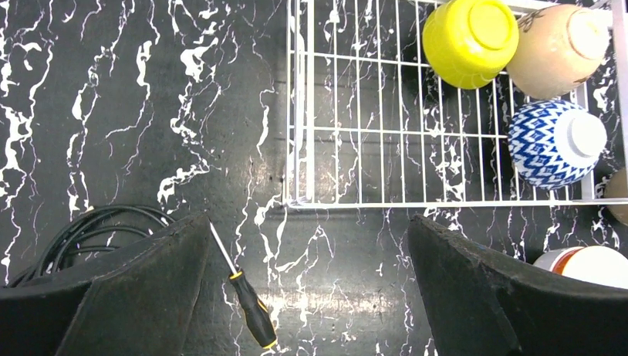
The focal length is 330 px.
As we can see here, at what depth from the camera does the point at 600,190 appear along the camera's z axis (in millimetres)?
500

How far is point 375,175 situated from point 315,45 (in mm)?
180

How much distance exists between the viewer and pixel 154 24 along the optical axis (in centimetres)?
37.8

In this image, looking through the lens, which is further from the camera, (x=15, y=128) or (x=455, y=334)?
(x=15, y=128)

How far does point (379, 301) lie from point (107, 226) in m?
0.32

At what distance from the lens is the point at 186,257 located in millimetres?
123

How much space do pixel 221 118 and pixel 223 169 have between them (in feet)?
0.19

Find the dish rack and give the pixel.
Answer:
(301, 108)

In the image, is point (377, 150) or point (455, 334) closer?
point (455, 334)

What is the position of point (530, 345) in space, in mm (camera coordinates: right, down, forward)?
(44, 34, 67)

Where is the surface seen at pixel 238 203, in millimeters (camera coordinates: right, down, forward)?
(-86, 29, 379)

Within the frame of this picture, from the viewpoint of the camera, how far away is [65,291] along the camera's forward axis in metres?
0.06

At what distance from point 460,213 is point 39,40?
1.738ft

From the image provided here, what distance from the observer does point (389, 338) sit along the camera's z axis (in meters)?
0.40

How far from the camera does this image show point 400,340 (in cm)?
40.4

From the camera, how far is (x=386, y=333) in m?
0.40

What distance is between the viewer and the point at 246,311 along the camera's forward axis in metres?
0.35

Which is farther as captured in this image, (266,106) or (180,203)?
(266,106)
